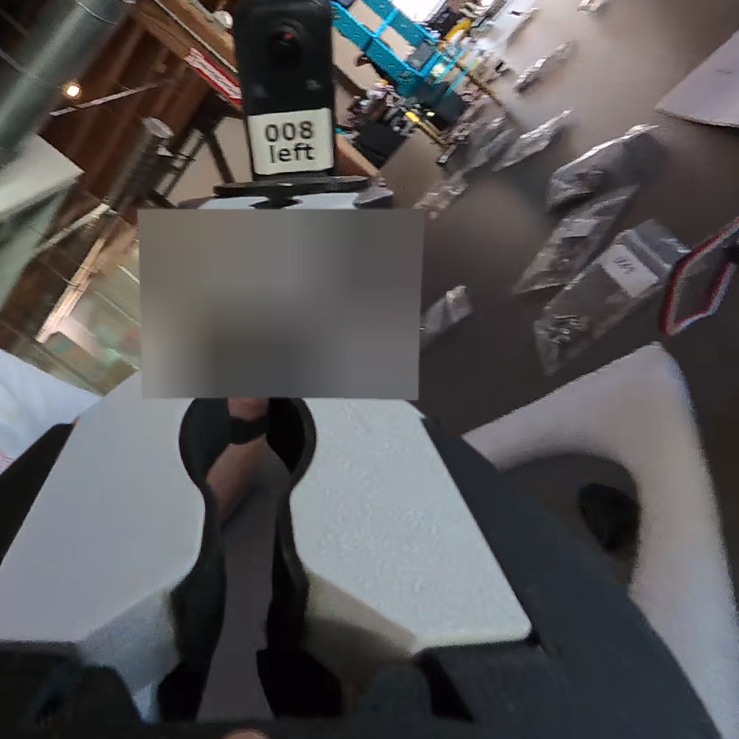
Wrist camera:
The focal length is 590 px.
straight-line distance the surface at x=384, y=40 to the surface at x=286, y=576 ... 75.9 cm
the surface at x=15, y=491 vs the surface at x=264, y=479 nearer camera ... the surface at x=15, y=491
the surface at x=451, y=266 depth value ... 42.3 cm
